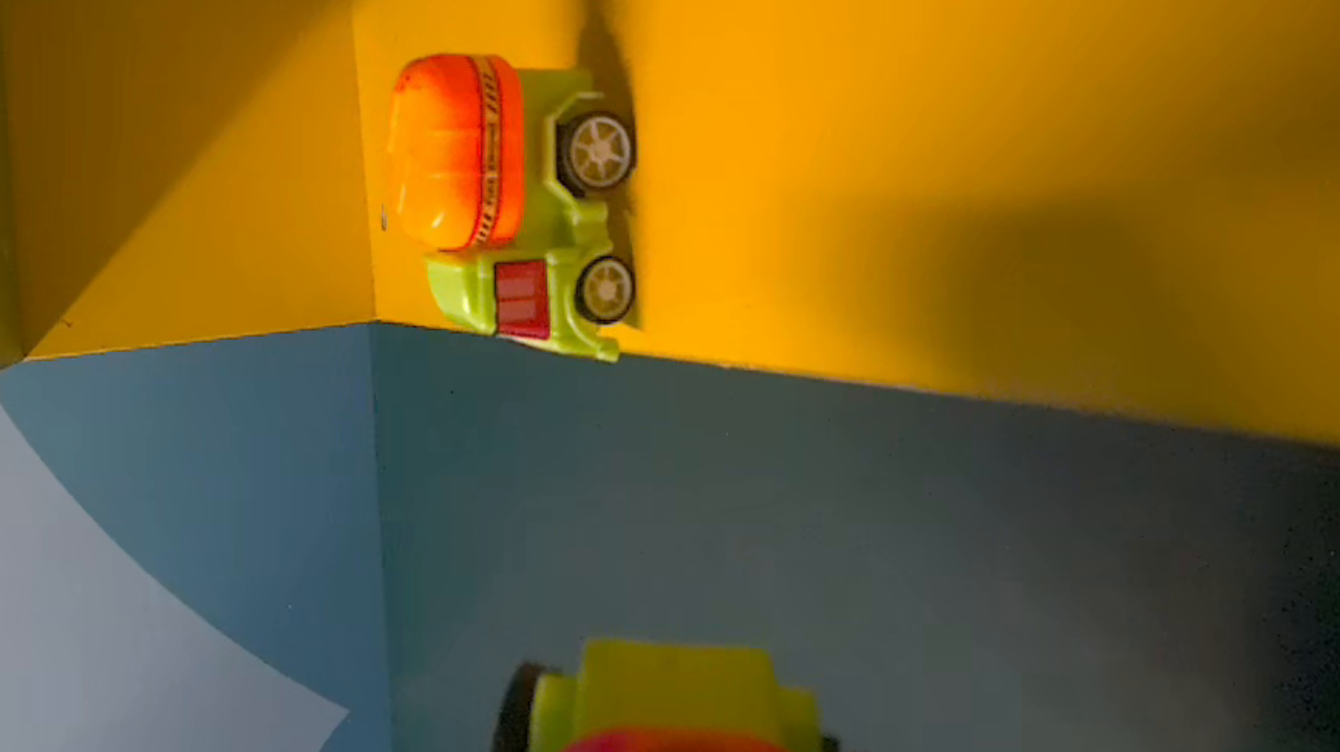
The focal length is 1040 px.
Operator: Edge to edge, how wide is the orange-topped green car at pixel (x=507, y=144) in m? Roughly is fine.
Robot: Roughly 0.04 m
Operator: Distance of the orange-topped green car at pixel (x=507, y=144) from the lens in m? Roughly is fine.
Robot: Roughly 0.16 m
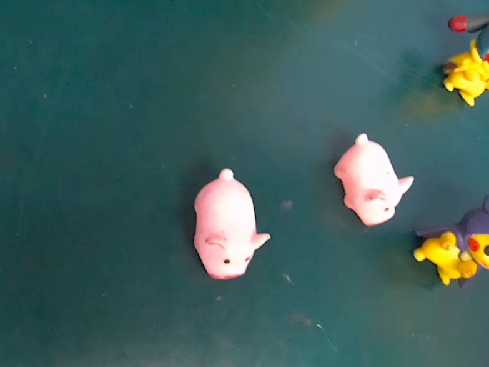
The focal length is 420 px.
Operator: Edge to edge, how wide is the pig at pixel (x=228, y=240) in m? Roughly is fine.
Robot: Roughly 0.03 m
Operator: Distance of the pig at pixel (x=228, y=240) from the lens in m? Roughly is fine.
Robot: Roughly 0.20 m
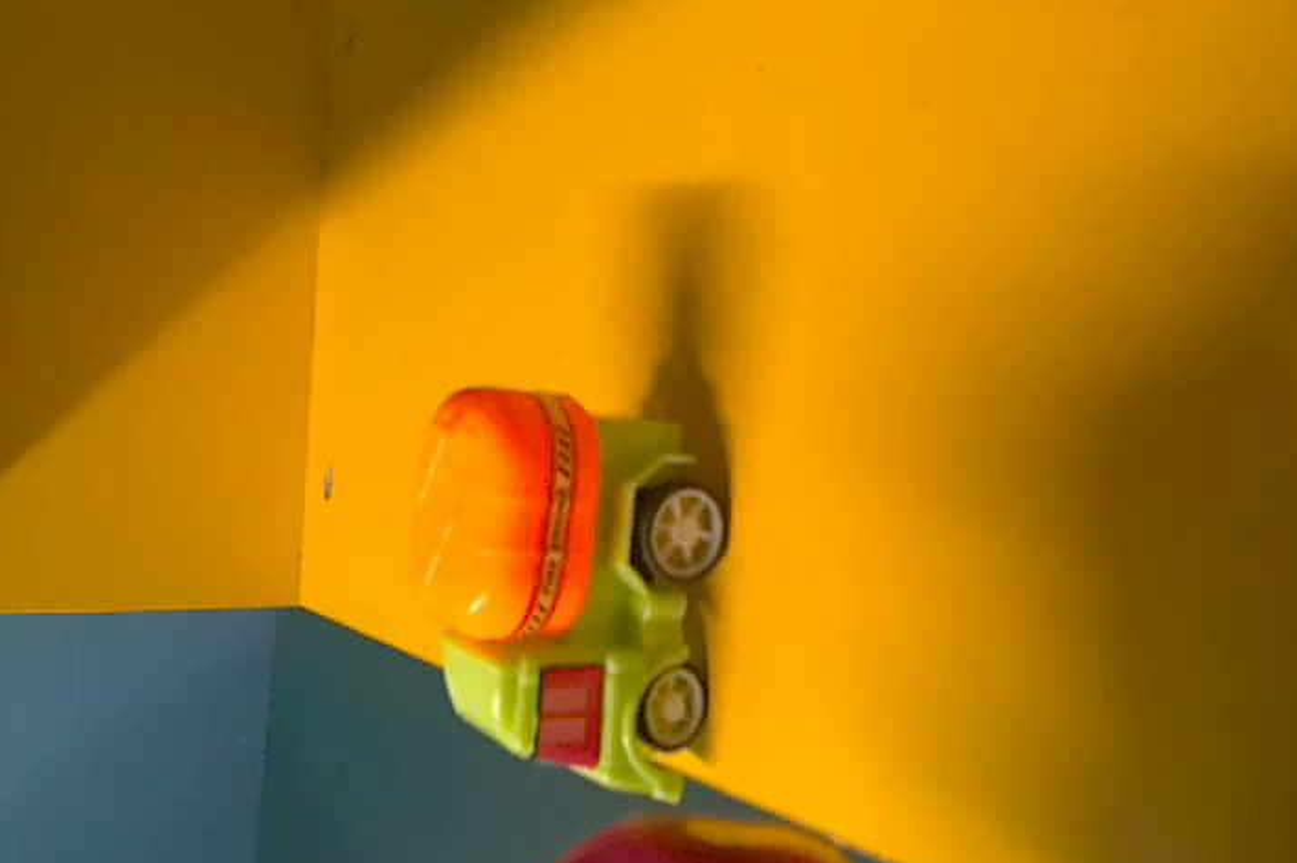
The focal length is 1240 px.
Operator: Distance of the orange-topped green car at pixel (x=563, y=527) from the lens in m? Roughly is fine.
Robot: Roughly 0.15 m
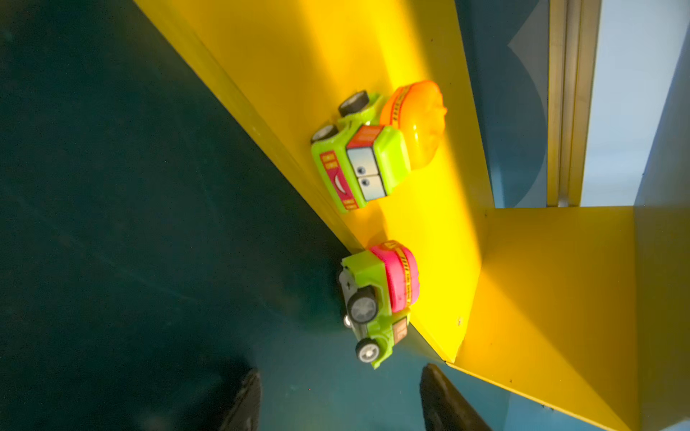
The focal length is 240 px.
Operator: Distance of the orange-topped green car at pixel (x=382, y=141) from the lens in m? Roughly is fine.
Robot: Roughly 0.08 m
